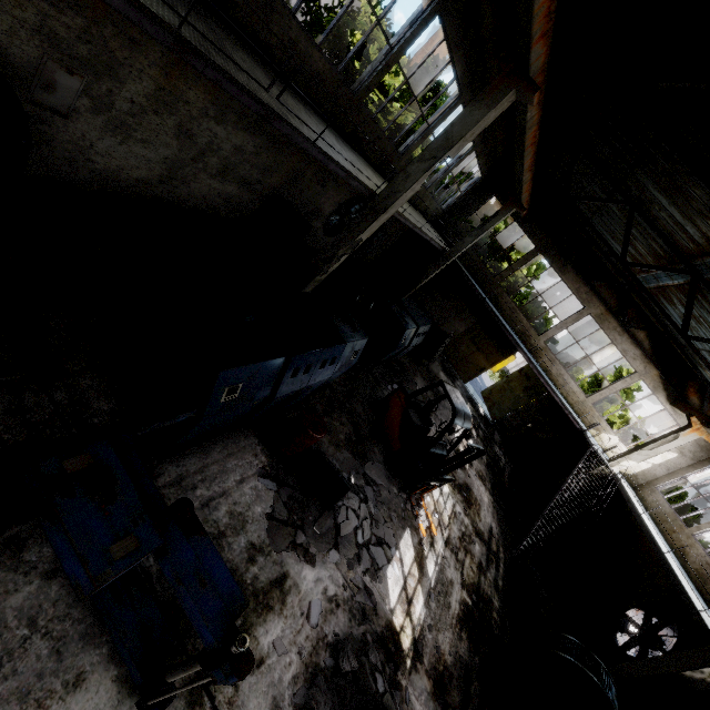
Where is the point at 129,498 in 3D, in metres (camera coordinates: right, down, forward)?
(-1.92, 1.22, 3.03)

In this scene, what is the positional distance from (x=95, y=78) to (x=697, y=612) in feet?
55.8

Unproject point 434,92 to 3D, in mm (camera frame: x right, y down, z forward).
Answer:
(5600, -18523, 25062)

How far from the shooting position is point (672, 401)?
17.6m

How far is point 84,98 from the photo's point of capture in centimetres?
582

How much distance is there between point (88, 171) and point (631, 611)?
2056 cm

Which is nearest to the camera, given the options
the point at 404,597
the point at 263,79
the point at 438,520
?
the point at 263,79

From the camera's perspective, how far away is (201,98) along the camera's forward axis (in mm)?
6910

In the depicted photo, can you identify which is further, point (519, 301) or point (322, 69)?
point (519, 301)

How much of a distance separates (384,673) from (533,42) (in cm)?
1124

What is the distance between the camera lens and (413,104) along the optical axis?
19.6m

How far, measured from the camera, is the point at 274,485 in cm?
645

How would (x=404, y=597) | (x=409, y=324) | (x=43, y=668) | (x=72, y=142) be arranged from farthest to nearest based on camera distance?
(x=409, y=324) > (x=404, y=597) > (x=72, y=142) > (x=43, y=668)

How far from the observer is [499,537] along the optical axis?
12.6 m

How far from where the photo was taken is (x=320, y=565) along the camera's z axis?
619cm

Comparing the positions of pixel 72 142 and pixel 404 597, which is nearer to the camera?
pixel 72 142

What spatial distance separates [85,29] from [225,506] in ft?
23.9

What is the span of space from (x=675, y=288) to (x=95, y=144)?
59.8 ft

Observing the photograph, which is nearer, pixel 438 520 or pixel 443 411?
pixel 438 520

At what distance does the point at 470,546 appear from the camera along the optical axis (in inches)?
419

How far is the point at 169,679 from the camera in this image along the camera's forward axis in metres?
3.38

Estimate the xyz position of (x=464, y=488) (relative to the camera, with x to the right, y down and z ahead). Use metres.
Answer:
(3.92, 4.80, 12.74)

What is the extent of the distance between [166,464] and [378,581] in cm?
467
